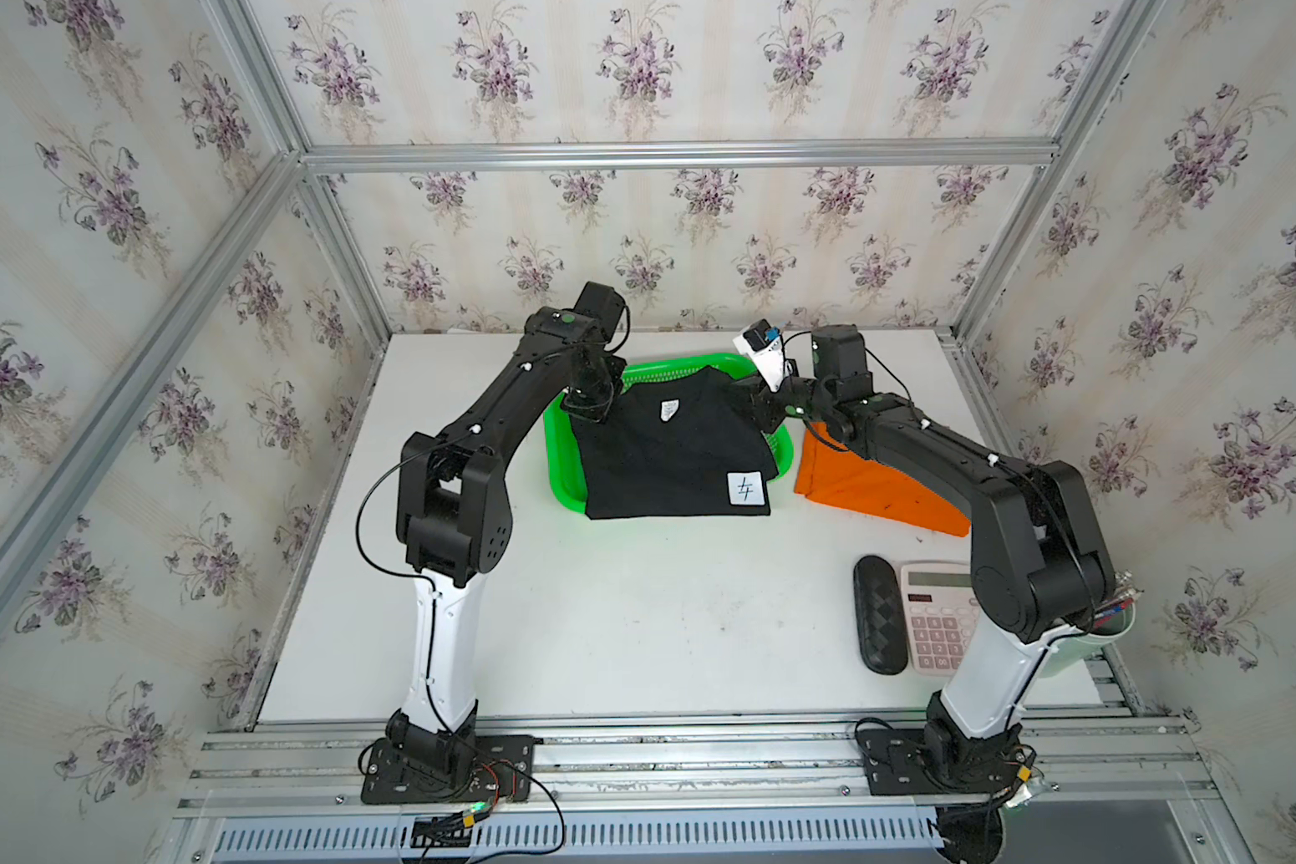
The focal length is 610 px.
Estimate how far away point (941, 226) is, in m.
1.101
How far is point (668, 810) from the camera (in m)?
0.727
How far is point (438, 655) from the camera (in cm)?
61.0
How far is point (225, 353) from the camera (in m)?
0.864
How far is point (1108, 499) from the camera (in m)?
0.915
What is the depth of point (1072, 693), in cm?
80.1
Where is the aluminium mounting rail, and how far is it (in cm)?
(1159, 757), 76.8 cm
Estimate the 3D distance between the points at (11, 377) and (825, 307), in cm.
117.0
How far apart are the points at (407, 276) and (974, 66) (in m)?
1.019
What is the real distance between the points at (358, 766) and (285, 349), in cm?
60.8
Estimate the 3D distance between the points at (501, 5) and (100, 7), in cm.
43.7
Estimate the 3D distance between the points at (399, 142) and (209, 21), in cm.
26.6
